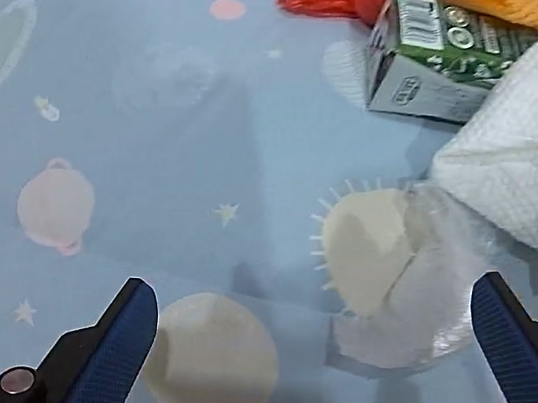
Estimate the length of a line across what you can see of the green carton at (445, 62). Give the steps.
Actual span ≈ 5.5 cm
Opposite edges: (428, 119), (463, 9)
Apparent span = √((463 − 428)² + (119 − 9)²) = 115 px
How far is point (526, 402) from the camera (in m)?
0.08
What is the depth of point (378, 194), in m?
0.21
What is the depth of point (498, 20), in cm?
21.7
